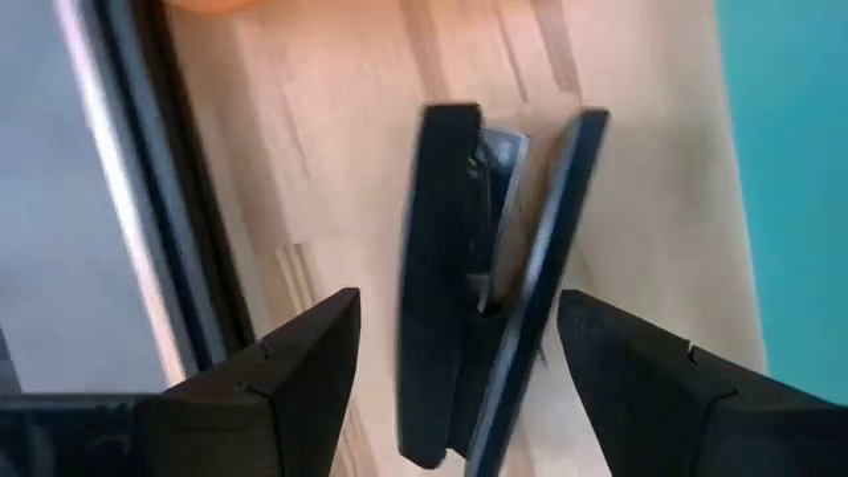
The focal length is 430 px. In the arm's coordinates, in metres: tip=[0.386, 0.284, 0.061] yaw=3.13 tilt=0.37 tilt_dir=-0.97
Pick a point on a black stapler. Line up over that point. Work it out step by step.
Black stapler: at (484, 277)
Going straight down, the gripper lands at: (475, 302)
Gap right in the image ≈ 0.003 m
Gap up in the image ≈ 0.007 m
Image right, in the arm's axes = (cos(yaw), sin(yaw)) = (cos(3.13), sin(3.13)) = (-1.000, 0.012)
Image up, in the arm's axes = (-sin(yaw), cos(yaw)) = (-0.012, -1.000)
Move = gap right × image right + gap up × image up = 0.003 × (-1.000, 0.012) + 0.007 × (-0.012, -1.000) = (-0.003, -0.007) m
New position = tip + move = (0.386, 0.284) + (-0.003, -0.007) = (0.383, 0.277) m
Length of the move = √((-0.003)² + (-0.007)²) = 0.008 m
Lined up already (within 0.02 m)? 0.008 < 0.02, so yes
